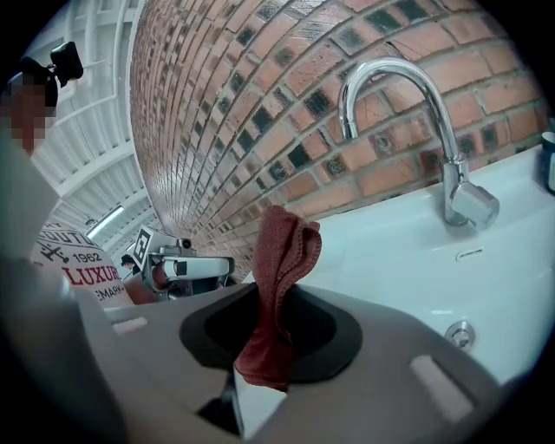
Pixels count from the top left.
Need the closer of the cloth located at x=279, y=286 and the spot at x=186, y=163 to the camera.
the cloth located at x=279, y=286
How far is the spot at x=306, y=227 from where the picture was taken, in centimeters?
10.0 cm
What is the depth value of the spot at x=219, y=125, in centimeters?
32.3 cm
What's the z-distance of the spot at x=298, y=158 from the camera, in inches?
11.0 in
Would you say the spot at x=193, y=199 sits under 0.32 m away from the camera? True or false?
false
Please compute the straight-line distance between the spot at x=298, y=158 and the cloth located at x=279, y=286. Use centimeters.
27.1 cm
